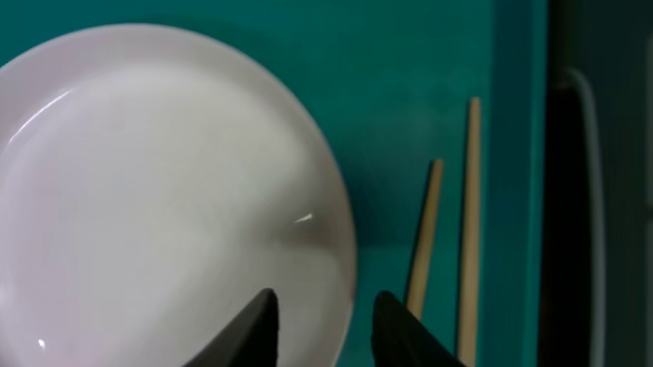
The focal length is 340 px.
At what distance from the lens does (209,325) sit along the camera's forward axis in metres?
0.136

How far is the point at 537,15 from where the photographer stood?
0.137 meters

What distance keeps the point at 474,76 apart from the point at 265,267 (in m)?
0.121

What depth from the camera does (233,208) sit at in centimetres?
13.8

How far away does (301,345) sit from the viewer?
0.434 feet

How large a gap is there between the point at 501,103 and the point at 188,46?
132 mm

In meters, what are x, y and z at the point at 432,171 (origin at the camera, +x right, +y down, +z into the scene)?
(0.046, -0.005, 0.148)

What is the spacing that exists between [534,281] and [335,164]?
0.296 ft

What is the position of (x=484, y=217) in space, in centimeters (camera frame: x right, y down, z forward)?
(6.7, 1.4, 14.5)

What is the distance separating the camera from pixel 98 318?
0.138m

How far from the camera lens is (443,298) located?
0.477 ft

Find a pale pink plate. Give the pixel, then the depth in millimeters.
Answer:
[149, 196], 141 millimeters

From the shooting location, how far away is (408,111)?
0.495 feet

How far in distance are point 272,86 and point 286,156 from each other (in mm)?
30

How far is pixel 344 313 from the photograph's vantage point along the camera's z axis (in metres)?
0.132
